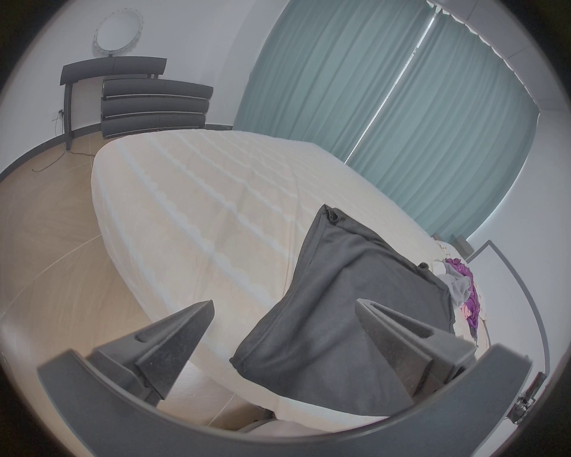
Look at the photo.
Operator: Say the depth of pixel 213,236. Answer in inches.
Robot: 7.7 inches
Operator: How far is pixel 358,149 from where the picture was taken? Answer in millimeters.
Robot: 1411 millimeters
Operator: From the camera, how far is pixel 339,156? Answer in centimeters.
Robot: 153.5 centimeters
